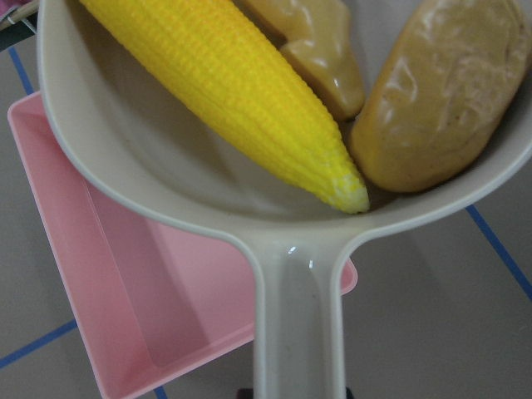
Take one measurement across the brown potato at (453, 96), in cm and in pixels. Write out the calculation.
Physical size ≈ 4.5 cm
Edges: (387, 60), (499, 122)
Size in the image = √((499 - 387)² + (122 - 60)²) = 128 px
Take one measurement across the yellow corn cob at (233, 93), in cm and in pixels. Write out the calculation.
Physical size ≈ 4.2 cm
Edges: (205, 124), (276, 49)
Size in the image = √((276 - 205)² + (124 - 49)²) = 103 px
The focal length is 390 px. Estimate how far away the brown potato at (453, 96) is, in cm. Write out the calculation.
Distance = focal length × physical size / size in the image = 390 × 4.5 / 128 = 13.7 cm
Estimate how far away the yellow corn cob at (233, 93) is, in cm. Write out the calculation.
Distance = focal length × physical size / size in the image = 390 × 4.2 / 103 = 15.9 cm
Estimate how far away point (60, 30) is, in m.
0.168
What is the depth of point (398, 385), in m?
0.395
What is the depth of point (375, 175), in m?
0.150
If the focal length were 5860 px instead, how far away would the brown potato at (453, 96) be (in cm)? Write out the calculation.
Distance = focal length × physical size / size in the image = 5860 × 4.5 / 128 = 206.0 cm
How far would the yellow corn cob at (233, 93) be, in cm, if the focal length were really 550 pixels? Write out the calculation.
Distance = focal length × physical size / size in the image = 550 × 4.2 / 103 = 22.4 cm
